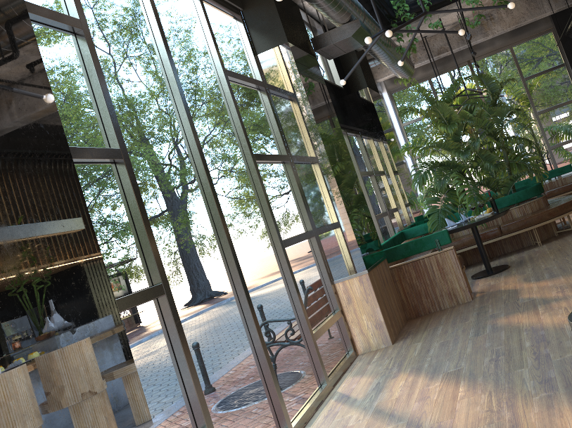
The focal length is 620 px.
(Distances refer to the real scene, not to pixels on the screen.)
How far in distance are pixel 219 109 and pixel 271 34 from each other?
155 centimetres

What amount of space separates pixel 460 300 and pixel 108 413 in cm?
529

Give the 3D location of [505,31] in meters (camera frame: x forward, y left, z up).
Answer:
(12.60, -4.64, 3.87)

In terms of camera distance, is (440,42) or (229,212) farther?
(440,42)

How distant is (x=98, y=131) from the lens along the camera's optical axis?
3.68 metres

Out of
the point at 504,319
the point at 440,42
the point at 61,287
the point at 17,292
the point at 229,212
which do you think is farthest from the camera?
the point at 440,42

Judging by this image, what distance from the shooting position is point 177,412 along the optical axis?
3.56 metres

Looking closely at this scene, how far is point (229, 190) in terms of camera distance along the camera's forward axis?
5043mm

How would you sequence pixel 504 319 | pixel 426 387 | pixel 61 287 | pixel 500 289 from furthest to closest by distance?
pixel 500 289 > pixel 504 319 > pixel 426 387 > pixel 61 287

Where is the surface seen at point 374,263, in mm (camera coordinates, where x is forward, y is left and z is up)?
(6709, -952, -534)

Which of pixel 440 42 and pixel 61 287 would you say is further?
pixel 440 42

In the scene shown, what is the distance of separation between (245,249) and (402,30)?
2.48 metres

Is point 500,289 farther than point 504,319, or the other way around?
point 500,289

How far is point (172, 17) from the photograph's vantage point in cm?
508

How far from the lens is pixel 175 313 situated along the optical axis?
3.72m

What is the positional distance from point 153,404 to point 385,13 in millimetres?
7235

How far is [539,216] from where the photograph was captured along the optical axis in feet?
29.4

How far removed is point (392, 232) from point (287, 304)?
511 cm

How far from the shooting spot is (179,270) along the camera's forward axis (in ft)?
13.1

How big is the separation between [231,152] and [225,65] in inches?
39.7

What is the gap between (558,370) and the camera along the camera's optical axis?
3899 mm

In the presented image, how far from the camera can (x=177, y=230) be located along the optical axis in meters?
4.14

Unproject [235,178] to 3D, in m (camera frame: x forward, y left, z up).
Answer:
(5.22, 0.41, 0.30)
